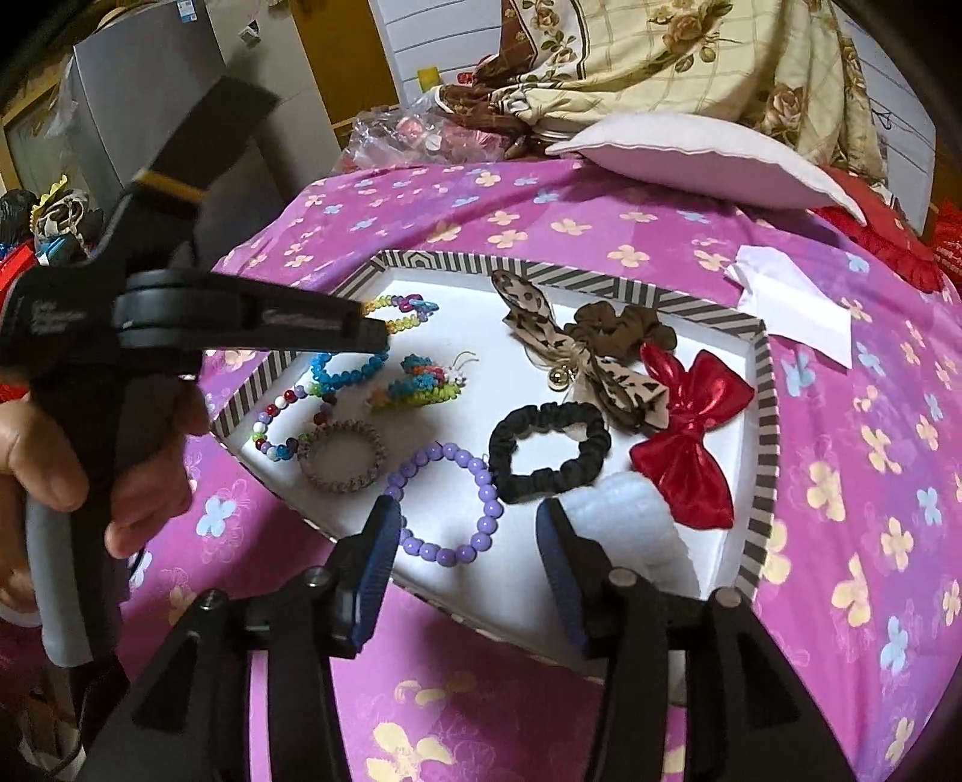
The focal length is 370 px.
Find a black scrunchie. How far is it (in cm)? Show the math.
Pixel: (552, 416)
Endpoints: (489, 461), (609, 434)
Size in the image = sqrt((609 - 489)^2 + (461 - 434)^2) = 123 px
Physical size: about 6.5 cm
Distance from the camera = focal length * physical size / size in the image = 370 * 6.5 / 123 = 19.6 cm
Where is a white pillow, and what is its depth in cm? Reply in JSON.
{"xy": [689, 153], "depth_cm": 27.7}
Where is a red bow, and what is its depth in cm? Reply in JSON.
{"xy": [709, 394], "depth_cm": 17.6}
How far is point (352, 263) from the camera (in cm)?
36.4
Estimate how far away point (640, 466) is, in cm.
15.9
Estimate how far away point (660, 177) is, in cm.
35.2
